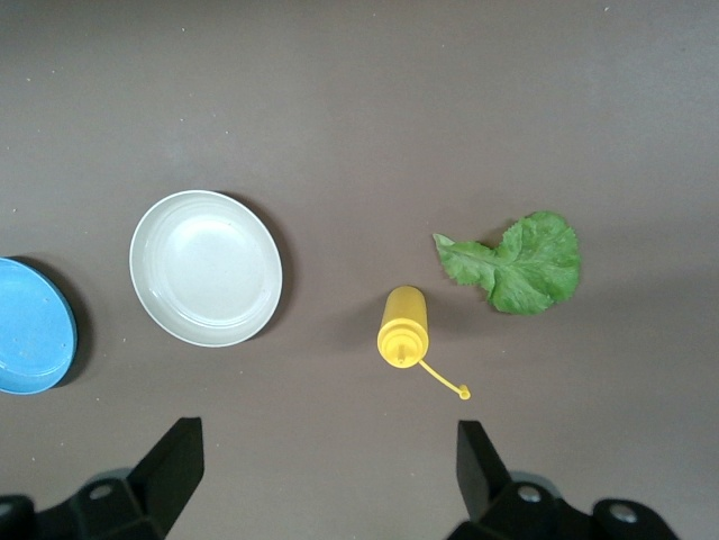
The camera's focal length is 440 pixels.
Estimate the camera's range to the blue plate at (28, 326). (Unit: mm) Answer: Maybe 593 millimetres.
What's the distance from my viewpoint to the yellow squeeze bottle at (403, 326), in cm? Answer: It's roughly 39.7 centimetres from the lens.
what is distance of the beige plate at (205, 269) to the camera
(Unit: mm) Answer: Depth: 552 millimetres.
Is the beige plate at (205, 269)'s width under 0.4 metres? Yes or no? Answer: Yes.
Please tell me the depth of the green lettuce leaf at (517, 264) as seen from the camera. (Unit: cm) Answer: Depth: 49.7 centimetres.
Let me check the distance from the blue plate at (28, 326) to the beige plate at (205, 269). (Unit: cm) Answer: Straight line: 27.5 centimetres.
